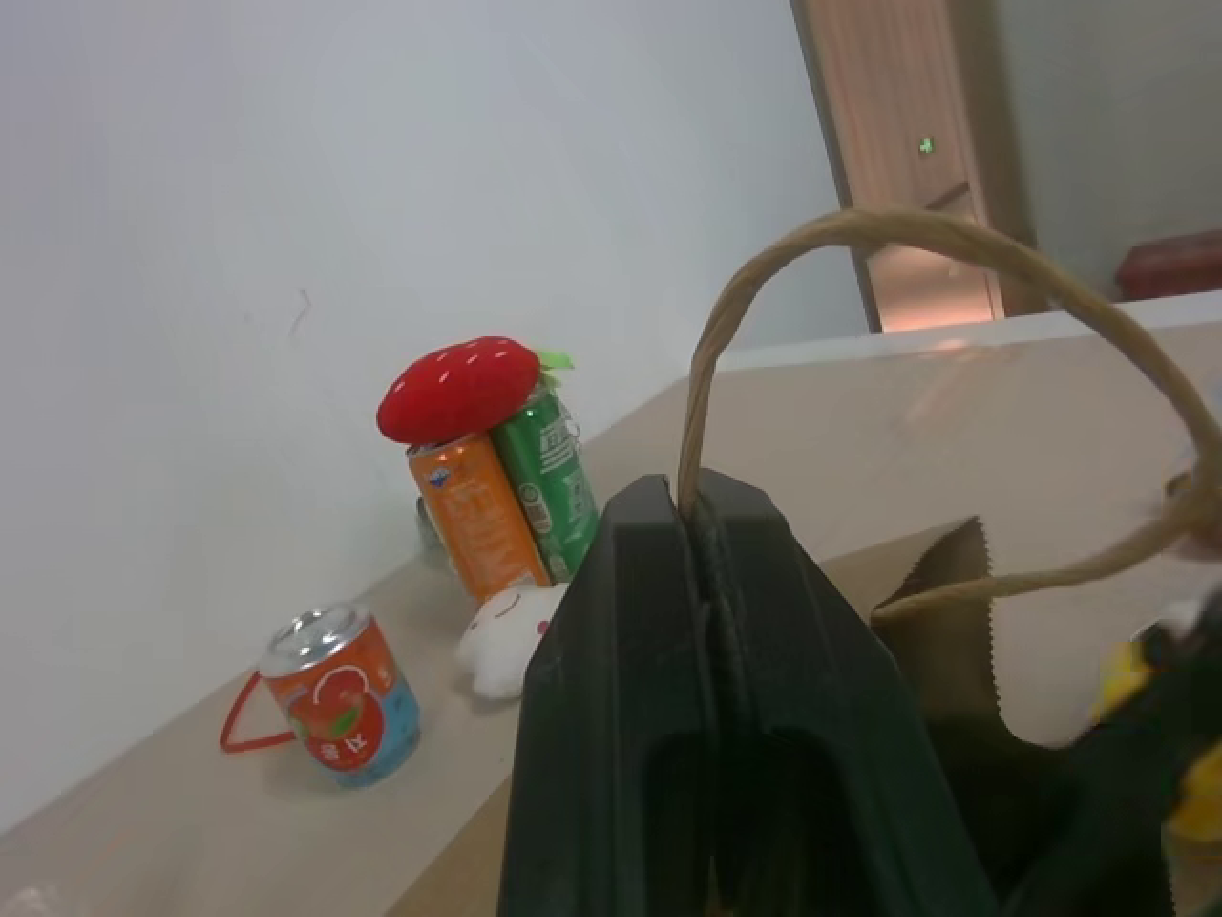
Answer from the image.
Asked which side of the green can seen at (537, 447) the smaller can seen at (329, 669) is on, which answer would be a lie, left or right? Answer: right
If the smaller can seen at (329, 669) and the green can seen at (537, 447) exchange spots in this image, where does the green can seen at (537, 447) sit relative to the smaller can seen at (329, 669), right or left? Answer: left
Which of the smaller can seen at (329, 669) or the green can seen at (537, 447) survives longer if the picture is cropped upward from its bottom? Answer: the green can
